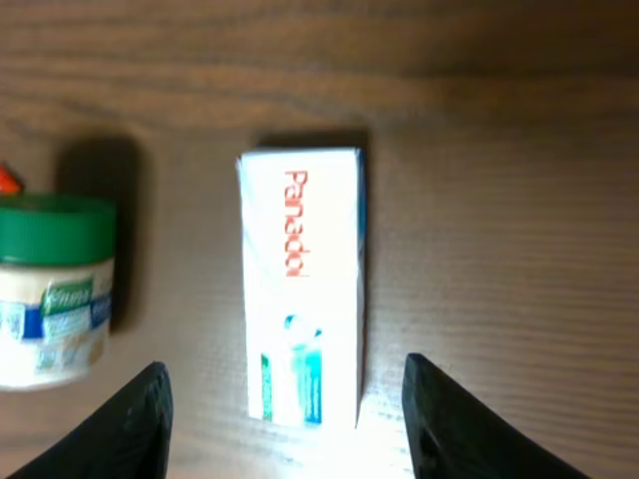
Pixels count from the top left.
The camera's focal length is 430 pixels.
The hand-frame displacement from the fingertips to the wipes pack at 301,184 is 0.9 cm right, 1.6 cm up and 10.2 cm forward.
